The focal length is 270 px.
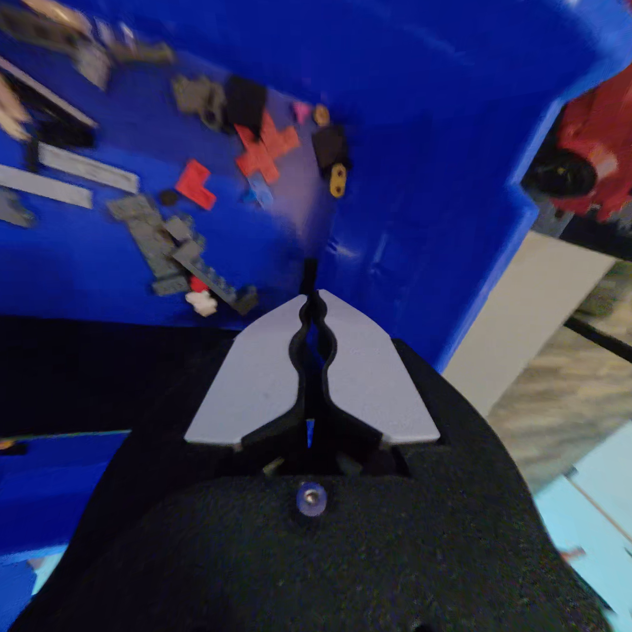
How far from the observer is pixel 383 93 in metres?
0.10

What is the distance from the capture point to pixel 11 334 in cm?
12.6

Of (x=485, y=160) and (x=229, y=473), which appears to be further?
(x=485, y=160)

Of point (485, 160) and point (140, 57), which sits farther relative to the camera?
point (140, 57)

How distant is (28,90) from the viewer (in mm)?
101

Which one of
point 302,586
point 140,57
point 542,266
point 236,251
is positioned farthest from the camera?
point 542,266

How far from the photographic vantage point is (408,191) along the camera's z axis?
0.361 ft

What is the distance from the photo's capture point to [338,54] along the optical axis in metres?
0.09

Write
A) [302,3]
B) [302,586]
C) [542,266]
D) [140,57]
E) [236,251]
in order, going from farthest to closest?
[542,266], [236,251], [140,57], [302,3], [302,586]

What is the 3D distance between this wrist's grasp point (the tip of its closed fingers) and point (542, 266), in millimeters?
225

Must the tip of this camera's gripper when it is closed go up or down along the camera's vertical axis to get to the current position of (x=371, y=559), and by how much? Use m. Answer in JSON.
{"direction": "down", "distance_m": 0.049}

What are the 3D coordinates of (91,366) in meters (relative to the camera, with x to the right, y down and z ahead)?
(-0.105, 0.023, 0.123)

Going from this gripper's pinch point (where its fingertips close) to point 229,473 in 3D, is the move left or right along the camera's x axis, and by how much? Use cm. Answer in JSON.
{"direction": "left", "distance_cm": 1.8}

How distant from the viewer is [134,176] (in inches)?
4.76

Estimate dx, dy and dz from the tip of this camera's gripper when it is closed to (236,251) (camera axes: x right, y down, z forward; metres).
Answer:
(-0.045, -0.027, 0.010)

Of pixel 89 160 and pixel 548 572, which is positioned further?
pixel 89 160

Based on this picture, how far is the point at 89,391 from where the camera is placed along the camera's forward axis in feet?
0.37

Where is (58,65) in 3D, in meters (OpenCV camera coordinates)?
(-0.097, -0.094, 0.100)

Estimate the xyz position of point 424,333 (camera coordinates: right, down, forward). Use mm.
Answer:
(42, 7, 102)

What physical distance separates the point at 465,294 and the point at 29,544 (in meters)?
0.28

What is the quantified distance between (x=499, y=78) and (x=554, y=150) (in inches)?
3.26

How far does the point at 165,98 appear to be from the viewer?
4.42 inches

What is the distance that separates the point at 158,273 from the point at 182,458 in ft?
0.38

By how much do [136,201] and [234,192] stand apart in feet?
0.15

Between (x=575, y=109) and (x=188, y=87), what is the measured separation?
16.7 centimetres

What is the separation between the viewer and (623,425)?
3178 millimetres

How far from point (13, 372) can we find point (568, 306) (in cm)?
42.8
